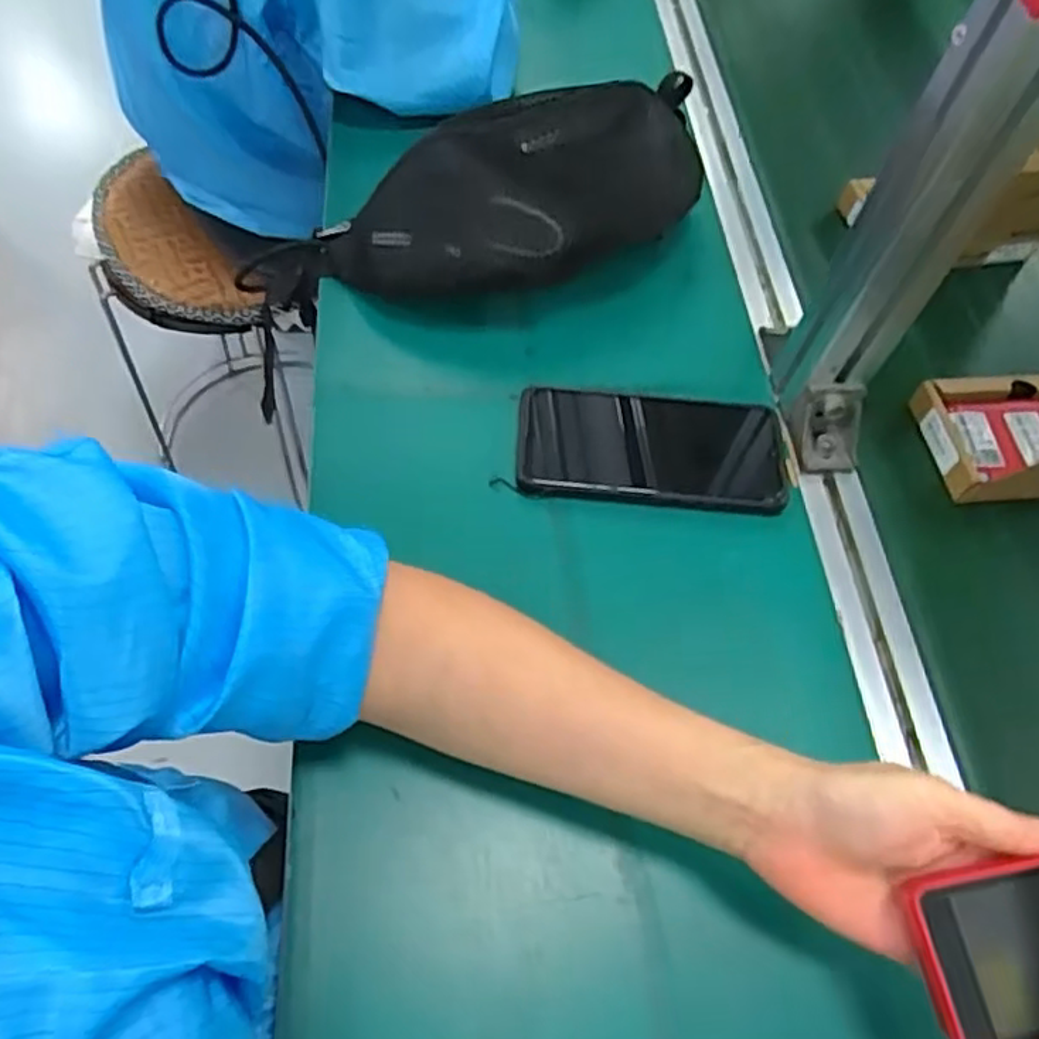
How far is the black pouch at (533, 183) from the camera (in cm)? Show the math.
Edge pixels: (317, 237), (704, 180)
Physical size ≈ 26.9 cm
Size in the image = √((704 - 317)² + (237 - 180)²) = 391 px
Focal length ≈ 810 px
Distance = focal length × physical size / size in the image = 810 × 26.9 / 391 = 55.7 cm
